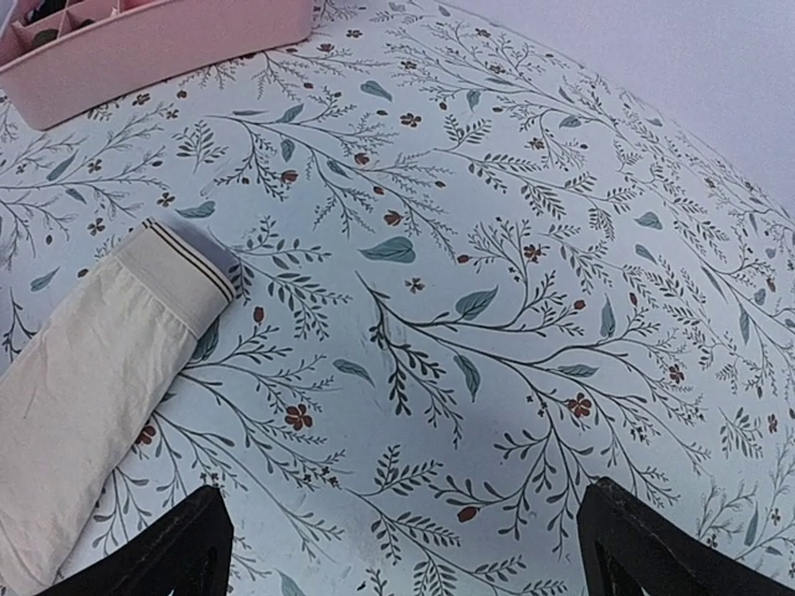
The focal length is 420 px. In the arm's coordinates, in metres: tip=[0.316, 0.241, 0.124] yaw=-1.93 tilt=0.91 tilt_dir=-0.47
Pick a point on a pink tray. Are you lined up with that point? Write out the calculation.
Pink tray: pixel (142, 42)
Where the gripper would land if lowered straight down: (372, 501)
Gap right in the picture ≈ -0.198 m
Gap up in the picture ≈ 0.306 m
Picture right, in the arm's axes = (cos(yaw), sin(yaw)) = (cos(-1.93), sin(-1.93)) = (-0.352, -0.936)
Picture up, in the arm's axes = (-sin(yaw), cos(yaw)) = (0.936, -0.352)
Move = gap right · picture right + gap up · picture up = -0.198 · (-0.352, -0.936) + 0.306 · (0.936, -0.352) = (0.356, 0.078) m
Goal = tip + move = (0.316, 0.241) + (0.356, 0.078) = (0.672, 0.319) m
Length of the move = √(0.356² + 0.078²) = 0.364 m
Lined up (within 0.02 m)? 0.364 ≥ 0.02, so no
